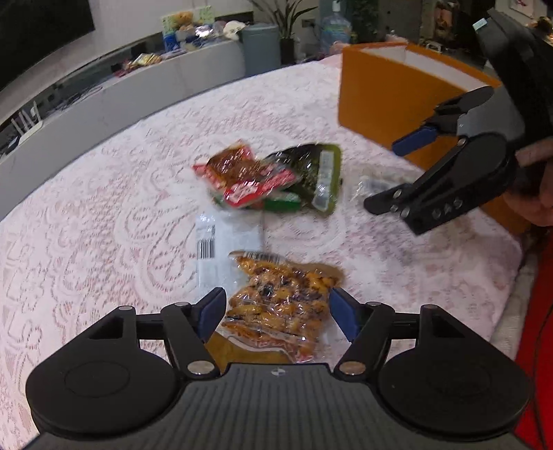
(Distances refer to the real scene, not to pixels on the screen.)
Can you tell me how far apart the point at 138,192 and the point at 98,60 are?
65.67 inches

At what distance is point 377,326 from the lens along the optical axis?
82 mm

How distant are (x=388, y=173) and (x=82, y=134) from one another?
5.298 feet

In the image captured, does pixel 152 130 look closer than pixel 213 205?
No

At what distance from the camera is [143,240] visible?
23.3 centimetres

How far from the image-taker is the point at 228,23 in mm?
1332

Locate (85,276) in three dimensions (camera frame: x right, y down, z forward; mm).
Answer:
(-197, 46, 208)

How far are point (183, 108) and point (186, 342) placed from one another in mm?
458

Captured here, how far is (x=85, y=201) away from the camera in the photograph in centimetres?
28.0

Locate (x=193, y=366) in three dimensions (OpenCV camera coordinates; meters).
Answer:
(-0.023, 0.036, 0.060)

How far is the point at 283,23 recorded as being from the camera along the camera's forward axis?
152.2 cm

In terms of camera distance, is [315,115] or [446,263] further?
[315,115]

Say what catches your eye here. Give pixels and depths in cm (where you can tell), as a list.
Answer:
- white packet (225, 242): 20.9 cm
- grey bin (261, 48): 134.9 cm
- grey counter (156, 83): 125.3 cm
- red packet (242, 173): 23.4 cm
- pink lace tablecloth (104, 225)
- dark green packet (311, 177): 24.8 cm

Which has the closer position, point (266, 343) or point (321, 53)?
point (266, 343)

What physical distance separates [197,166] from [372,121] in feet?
0.737

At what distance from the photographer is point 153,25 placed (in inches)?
45.02

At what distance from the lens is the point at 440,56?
303 millimetres

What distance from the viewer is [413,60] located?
34.7cm
